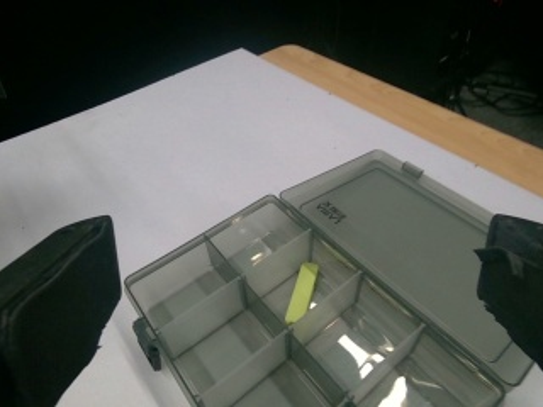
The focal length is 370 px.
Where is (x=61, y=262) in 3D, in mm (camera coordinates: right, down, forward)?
(-38, 11, 66)

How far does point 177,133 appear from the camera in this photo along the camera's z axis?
0.439 m

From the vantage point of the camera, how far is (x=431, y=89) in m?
1.558

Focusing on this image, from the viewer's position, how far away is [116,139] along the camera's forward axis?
0.437 meters

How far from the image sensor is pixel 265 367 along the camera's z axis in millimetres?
225

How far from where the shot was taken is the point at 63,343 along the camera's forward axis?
0.064 metres

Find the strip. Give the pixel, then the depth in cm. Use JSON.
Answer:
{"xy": [299, 294], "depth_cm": 26.9}

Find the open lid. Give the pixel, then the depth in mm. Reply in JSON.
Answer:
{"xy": [404, 243], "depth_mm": 300}

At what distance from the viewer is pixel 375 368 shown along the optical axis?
200mm

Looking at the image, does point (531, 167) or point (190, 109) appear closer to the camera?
point (531, 167)

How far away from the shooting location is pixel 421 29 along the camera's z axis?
4.711 ft

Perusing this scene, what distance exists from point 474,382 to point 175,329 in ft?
0.570

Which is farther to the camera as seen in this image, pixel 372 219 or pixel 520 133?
pixel 520 133

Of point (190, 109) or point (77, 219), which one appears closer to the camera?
point (77, 219)

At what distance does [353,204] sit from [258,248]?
92mm

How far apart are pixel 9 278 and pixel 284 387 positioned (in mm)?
208

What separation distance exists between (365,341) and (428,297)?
0.057 m

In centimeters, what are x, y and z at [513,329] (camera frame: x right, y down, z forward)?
(5.2, 2.7, 7.9)

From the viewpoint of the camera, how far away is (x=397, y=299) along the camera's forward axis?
9.12 inches
